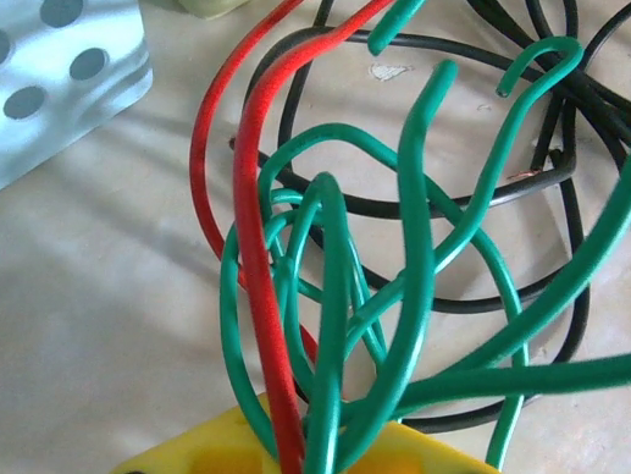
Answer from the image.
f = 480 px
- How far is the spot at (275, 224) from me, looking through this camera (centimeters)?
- Looks like 8.5 centimeters.
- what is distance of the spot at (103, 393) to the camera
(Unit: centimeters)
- Depth: 9.8 centimeters.
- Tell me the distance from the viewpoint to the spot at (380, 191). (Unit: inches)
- I'd estimate 4.8 inches.
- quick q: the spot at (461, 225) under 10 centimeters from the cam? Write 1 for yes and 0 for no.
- 1
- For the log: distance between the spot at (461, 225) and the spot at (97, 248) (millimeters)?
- Just about 79 millimeters.
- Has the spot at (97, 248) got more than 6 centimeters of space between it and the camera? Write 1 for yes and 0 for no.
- 1
